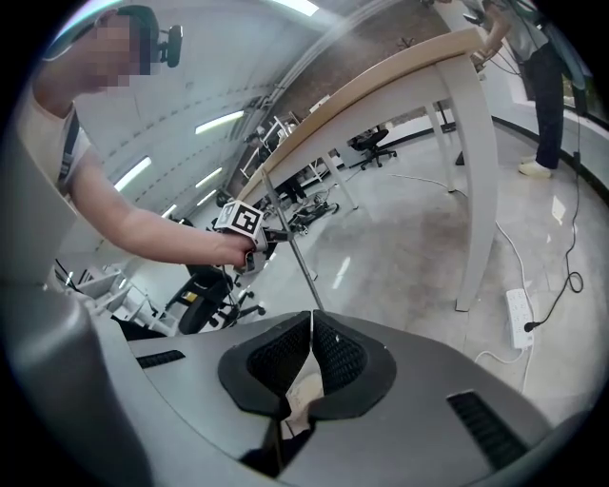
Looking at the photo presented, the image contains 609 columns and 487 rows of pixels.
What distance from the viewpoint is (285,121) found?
2846 mm

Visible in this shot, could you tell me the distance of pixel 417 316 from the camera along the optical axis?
48.0 centimetres

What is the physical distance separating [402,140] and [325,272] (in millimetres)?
3147

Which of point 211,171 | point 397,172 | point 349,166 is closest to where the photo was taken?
point 397,172

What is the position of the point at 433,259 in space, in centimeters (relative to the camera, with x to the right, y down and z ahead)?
(61.4, 8.4, 59.6)

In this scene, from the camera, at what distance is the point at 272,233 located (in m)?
0.345

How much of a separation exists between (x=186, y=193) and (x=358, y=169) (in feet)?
18.281

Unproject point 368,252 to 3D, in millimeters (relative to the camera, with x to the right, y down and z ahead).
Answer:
(378, 66, 913)

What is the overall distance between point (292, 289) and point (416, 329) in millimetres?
865

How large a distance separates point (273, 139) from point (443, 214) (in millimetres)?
4046

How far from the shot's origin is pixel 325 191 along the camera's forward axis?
2552 millimetres

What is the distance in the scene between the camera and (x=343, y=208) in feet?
5.288

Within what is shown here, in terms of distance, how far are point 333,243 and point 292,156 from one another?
97.5cm

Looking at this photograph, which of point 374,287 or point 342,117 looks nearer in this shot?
point 342,117

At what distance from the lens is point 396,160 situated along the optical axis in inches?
70.54

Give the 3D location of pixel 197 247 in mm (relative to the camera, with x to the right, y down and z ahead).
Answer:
(-208, 9, 221)

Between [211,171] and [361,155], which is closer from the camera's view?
[361,155]

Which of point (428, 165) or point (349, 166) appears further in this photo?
point (349, 166)

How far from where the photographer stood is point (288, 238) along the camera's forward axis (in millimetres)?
392

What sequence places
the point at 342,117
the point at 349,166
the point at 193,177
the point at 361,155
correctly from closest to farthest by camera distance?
the point at 342,117, the point at 361,155, the point at 349,166, the point at 193,177

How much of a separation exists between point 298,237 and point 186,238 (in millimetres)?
1546

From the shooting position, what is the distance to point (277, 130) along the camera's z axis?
9.749 ft

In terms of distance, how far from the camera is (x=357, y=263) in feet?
2.953
